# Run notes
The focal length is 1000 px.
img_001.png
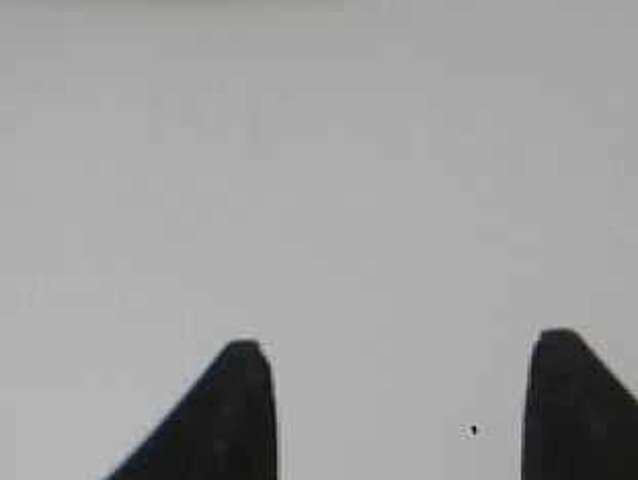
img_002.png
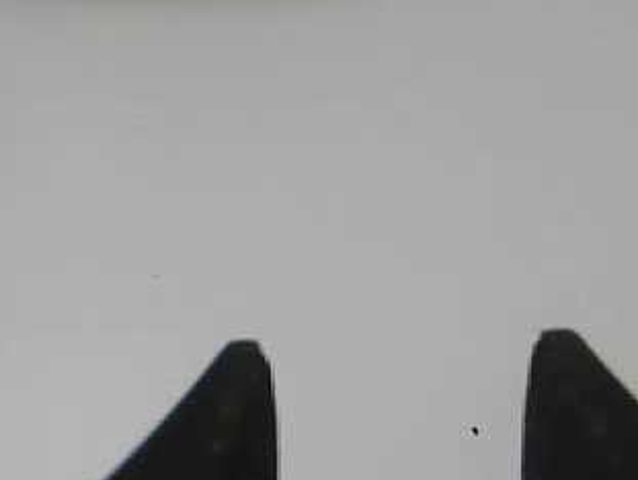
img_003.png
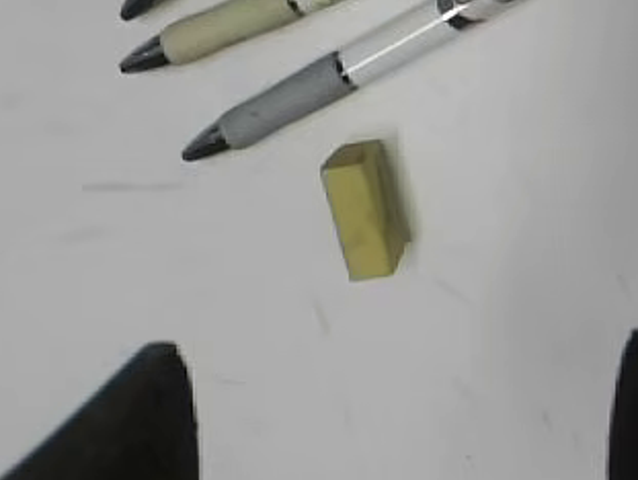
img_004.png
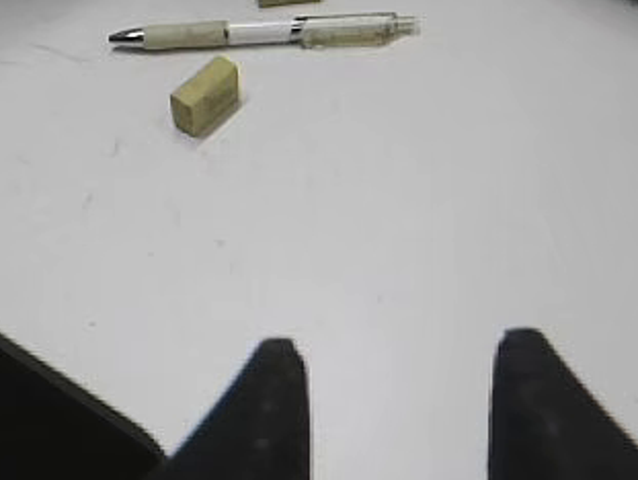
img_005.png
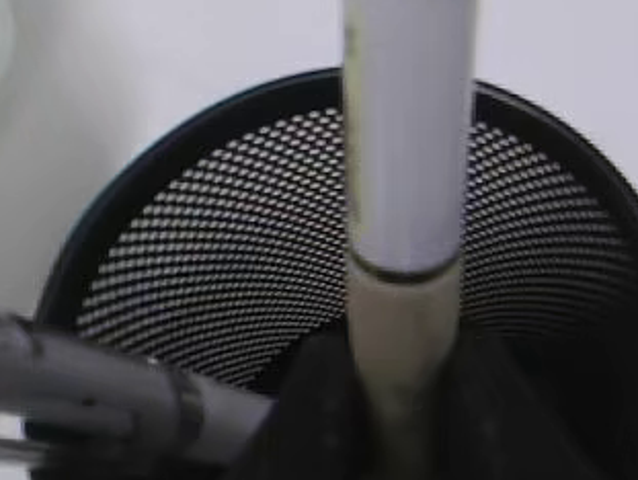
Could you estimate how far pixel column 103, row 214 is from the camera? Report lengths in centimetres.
13.9
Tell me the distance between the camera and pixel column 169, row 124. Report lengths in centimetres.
26.3
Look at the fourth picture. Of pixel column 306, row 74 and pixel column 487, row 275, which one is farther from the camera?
pixel column 306, row 74
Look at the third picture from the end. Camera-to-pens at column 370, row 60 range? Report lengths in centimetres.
25.7
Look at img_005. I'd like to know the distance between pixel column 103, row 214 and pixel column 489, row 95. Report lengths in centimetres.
5.6
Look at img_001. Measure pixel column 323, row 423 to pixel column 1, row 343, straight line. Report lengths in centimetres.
12.7
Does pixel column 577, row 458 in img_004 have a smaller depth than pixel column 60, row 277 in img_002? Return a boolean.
true
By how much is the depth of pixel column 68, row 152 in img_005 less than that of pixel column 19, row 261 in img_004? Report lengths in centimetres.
14.9
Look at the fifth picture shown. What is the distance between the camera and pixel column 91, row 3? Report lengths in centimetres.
28.4
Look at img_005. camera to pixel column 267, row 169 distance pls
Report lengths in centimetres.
15.8
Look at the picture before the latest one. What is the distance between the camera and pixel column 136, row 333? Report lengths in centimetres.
39.2
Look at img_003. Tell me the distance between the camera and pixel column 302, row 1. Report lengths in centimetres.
25.5
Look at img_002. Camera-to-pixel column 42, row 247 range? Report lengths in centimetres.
42.0
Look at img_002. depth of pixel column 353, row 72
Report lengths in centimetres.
46.5
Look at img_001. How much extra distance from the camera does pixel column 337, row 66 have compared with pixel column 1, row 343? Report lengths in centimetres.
7.3
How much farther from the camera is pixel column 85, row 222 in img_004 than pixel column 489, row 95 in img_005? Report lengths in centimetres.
28.2
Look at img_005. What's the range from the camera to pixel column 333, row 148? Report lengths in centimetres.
15.9
